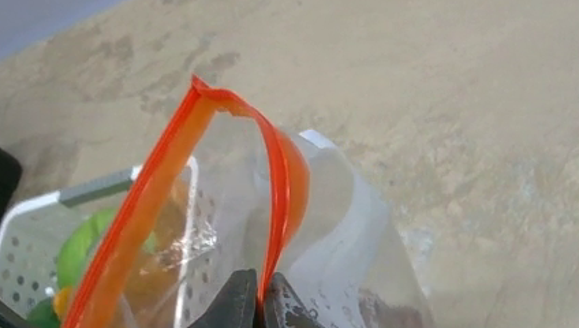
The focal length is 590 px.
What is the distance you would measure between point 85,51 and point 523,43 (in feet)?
1.785

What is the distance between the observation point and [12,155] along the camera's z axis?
71.8 centimetres

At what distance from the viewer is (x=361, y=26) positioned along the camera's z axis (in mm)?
534

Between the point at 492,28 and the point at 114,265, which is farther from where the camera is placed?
the point at 492,28

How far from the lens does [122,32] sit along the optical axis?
733mm

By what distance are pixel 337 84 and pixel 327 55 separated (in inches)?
1.49

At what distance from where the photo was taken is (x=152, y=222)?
0.172 metres

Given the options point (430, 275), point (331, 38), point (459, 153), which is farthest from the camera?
point (331, 38)

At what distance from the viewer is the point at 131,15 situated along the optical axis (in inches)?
29.26

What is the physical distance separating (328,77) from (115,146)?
0.249m

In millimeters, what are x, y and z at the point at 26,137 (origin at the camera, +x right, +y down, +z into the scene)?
(-329, -33, 726)

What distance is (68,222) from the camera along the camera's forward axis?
0.505 metres

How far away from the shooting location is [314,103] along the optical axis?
1.692 ft

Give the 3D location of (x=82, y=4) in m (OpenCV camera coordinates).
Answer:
(-0.288, -0.221, 0.802)

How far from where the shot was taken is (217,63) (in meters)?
0.607

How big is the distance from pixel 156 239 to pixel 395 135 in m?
0.313

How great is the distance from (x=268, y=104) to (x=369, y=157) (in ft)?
0.415

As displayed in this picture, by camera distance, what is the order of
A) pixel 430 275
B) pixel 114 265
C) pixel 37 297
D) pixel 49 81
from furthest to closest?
pixel 49 81 → pixel 37 297 → pixel 430 275 → pixel 114 265

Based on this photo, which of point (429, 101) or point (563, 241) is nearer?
point (563, 241)

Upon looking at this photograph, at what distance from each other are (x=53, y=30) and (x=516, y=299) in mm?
722

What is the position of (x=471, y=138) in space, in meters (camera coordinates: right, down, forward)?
(0.129, -0.018, 0.425)

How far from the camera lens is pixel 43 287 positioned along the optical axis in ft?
1.631
